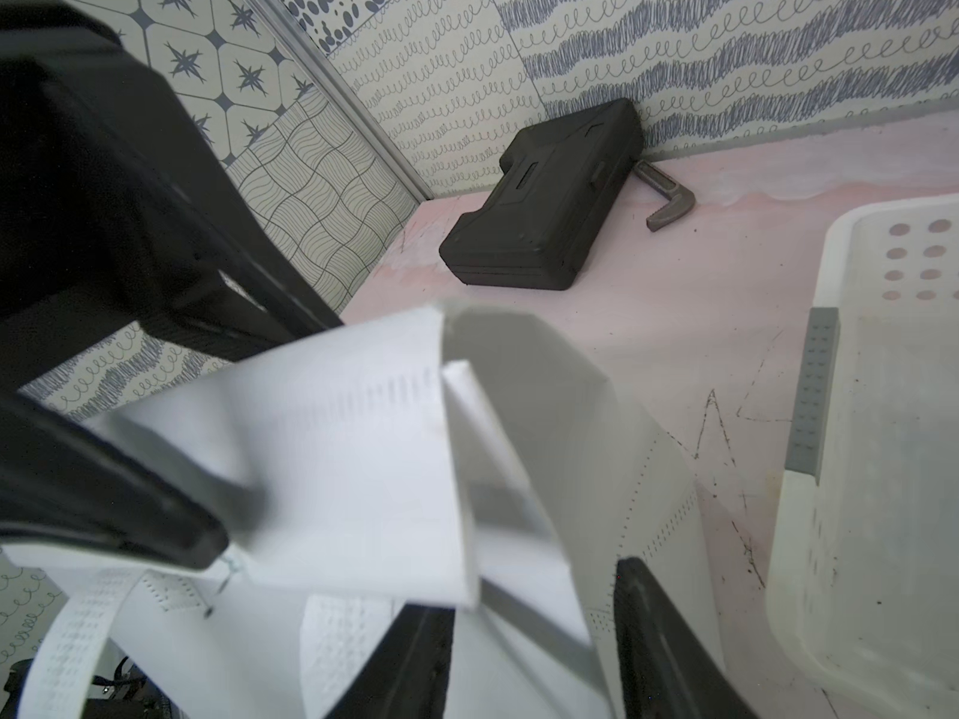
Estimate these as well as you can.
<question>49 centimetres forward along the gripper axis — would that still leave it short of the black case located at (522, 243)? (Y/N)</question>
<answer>N.</answer>
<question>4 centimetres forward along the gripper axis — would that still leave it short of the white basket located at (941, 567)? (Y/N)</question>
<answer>Y.</answer>
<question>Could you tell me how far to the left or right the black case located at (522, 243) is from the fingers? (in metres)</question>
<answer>left by 0.012</answer>
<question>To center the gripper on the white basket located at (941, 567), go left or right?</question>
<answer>right</answer>
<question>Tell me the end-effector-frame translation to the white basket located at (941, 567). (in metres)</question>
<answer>right by 0.191, down by 0.080 and forward by 0.065</answer>
